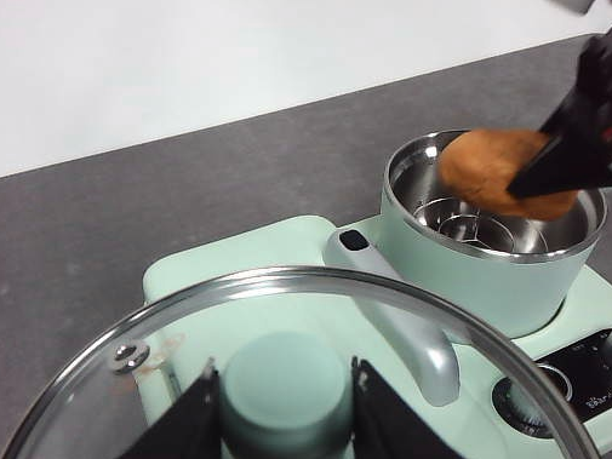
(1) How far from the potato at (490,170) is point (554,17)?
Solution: Roughly 67.4 cm
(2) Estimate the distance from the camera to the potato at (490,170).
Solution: Roughly 39.4 cm
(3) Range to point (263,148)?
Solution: Roughly 71.0 cm
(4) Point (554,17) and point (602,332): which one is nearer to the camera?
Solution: Point (602,332)
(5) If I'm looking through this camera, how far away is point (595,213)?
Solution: Roughly 40.1 cm
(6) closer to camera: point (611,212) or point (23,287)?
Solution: Point (23,287)
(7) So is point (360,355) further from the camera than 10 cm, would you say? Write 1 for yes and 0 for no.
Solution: 1
